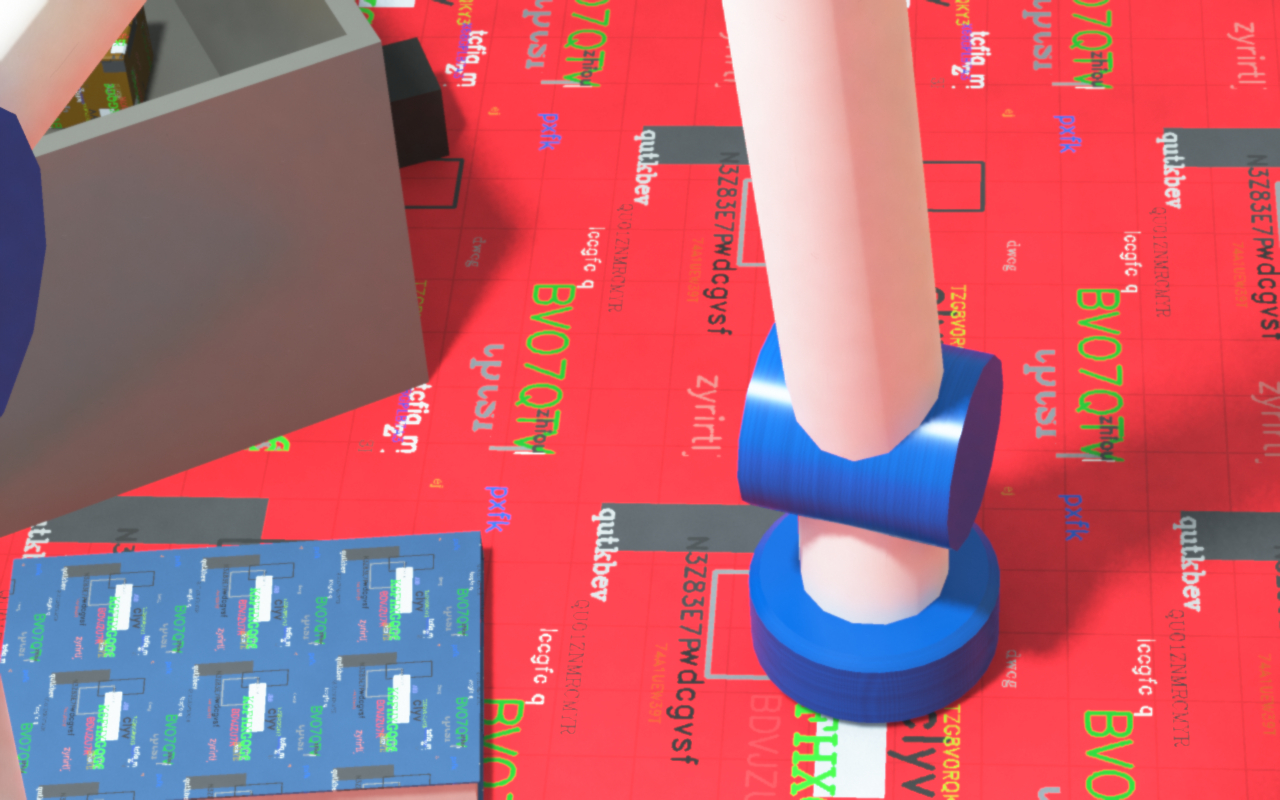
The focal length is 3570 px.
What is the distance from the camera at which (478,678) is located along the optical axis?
4.102 ft

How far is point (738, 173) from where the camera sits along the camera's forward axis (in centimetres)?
145.2

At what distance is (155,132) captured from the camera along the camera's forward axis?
4.067 ft

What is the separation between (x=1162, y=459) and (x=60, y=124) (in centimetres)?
48.5

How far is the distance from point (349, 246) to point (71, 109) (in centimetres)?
22.3

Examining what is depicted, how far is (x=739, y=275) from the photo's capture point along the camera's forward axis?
1.410 m

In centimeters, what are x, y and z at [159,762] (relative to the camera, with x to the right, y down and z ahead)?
(-16.6, 12.5, 123.2)

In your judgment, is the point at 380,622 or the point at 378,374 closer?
the point at 380,622

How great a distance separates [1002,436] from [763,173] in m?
0.310

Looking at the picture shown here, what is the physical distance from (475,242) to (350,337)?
0.106 meters

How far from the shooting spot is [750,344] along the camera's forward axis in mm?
1382

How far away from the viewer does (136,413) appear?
1.322 meters

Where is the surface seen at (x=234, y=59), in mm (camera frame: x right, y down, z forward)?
(-167, -140, 1468)

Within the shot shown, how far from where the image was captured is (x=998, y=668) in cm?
126.0

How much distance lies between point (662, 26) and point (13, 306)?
937 mm

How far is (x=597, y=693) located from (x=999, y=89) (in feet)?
1.173

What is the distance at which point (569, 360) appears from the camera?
4.533ft

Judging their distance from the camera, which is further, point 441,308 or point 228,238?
point 441,308

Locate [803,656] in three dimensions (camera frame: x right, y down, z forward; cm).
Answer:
(5.6, 8.8, 122.9)

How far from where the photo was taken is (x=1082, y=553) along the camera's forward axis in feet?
4.253

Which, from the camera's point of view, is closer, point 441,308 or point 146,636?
point 146,636
